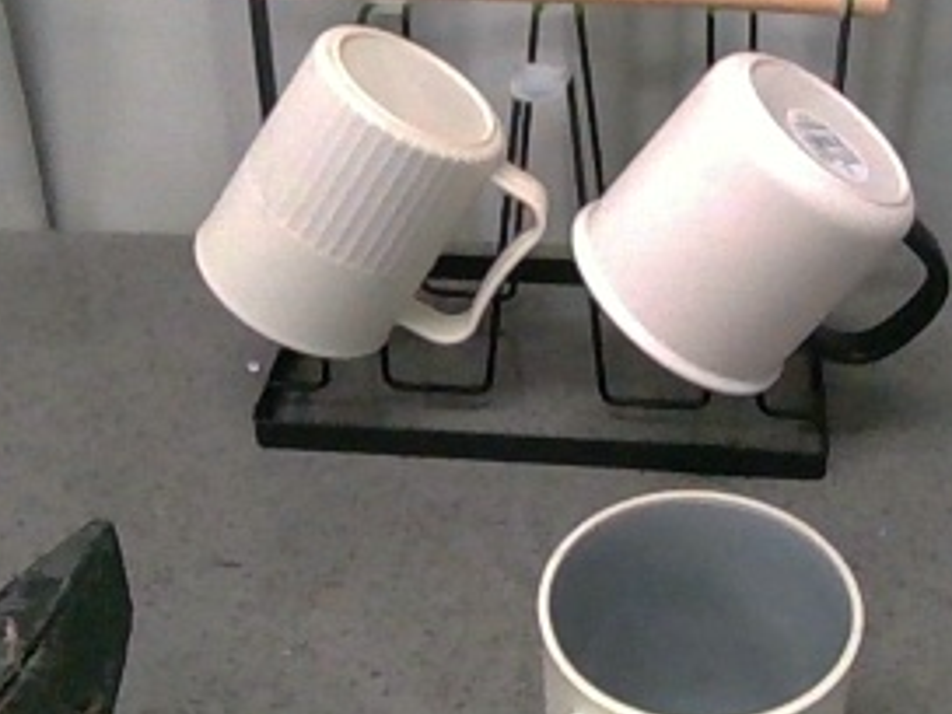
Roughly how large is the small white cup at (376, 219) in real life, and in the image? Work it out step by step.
Actual size ≈ 11.4 cm
Endpoints: (297, 347), (464, 80)
Size in pixels = sqrt((464 - 297)^2 + (347 - 80)^2) = 315 px
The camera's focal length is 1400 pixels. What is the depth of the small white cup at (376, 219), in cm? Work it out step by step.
Distance from the camera = focal length * actual size / size in pixels = 1400 * 11.4 / 315 = 50.7 cm
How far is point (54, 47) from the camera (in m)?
0.67
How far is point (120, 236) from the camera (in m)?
0.70
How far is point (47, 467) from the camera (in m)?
0.55
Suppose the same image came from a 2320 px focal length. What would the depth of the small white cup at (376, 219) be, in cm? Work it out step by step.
Distance from the camera = focal length * actual size / size in pixels = 2320 * 11.4 / 315 = 84.0 cm
